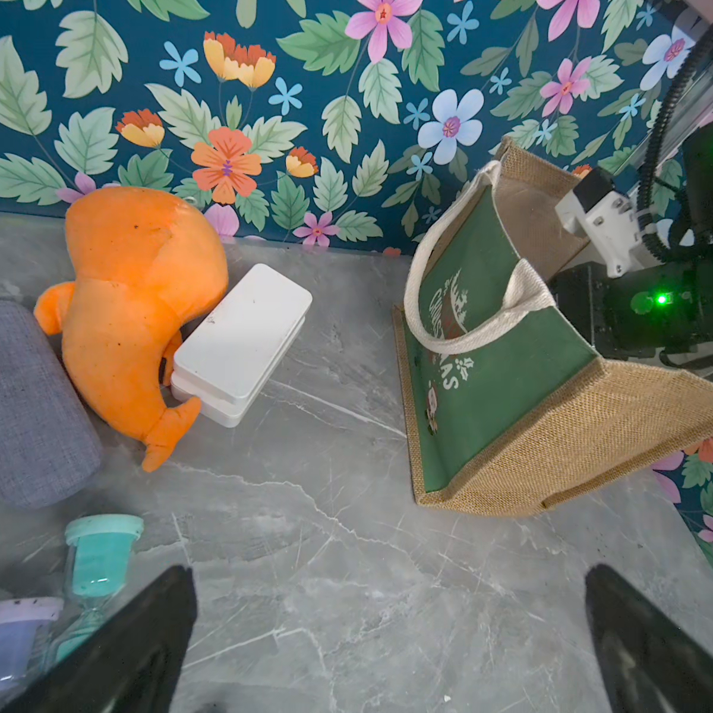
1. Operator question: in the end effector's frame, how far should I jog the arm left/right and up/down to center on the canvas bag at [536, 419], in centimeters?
Right 10.1 cm / down 8.0 cm.
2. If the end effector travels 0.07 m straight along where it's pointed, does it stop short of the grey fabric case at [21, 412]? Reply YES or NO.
YES.
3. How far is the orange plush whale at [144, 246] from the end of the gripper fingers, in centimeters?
32.3 cm.
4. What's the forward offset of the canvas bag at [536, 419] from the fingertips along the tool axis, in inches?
6.9 in.
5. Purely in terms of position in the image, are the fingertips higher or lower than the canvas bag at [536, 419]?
Lower.
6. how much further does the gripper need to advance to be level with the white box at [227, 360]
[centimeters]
23.5 cm.
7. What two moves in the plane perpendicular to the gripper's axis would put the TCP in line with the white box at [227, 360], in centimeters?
Left 14.1 cm / down 6.5 cm.
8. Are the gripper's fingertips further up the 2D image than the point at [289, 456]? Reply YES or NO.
NO.
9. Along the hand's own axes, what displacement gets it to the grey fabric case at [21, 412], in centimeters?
Left 25.1 cm / down 6.3 cm / forward 16.1 cm.
